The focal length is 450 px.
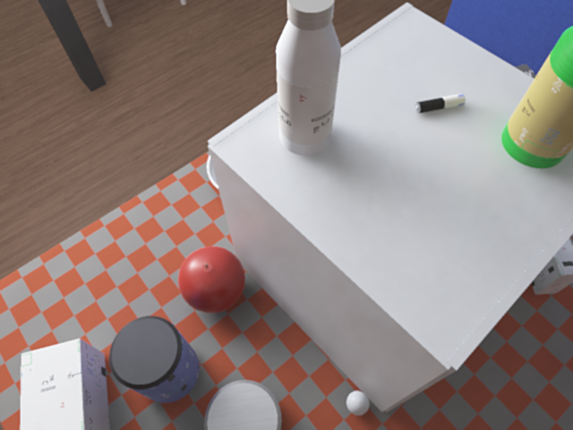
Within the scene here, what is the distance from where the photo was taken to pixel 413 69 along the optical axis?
1.465 ft

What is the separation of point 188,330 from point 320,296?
0.231 metres

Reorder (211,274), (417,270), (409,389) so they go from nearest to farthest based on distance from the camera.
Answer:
1. (417,270)
2. (409,389)
3. (211,274)

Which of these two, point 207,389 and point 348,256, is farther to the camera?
point 207,389

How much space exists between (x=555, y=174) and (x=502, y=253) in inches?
3.78

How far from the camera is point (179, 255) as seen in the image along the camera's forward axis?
0.632 meters

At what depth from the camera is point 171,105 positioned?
76.60 inches

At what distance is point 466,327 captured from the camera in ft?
1.055

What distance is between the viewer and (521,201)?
0.372 meters

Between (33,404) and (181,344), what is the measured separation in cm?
16.5

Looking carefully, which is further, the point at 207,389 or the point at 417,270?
the point at 207,389

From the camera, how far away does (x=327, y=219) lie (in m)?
0.365

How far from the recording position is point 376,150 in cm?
39.9

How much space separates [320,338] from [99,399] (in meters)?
0.261

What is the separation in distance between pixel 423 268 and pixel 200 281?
0.928 ft

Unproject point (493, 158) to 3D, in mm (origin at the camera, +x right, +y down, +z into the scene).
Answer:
(180, -49, 393)

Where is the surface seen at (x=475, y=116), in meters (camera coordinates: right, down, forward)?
(0.174, -0.091, 0.417)

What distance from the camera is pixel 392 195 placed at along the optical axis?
0.375m

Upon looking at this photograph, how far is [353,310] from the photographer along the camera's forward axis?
38.1cm

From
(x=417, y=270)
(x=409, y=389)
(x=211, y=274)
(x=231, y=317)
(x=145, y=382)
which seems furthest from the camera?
(x=231, y=317)

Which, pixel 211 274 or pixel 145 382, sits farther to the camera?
pixel 211 274

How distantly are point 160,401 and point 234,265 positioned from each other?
0.580ft

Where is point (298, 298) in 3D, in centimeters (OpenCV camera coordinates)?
(1.3, 9.2, 49.6)
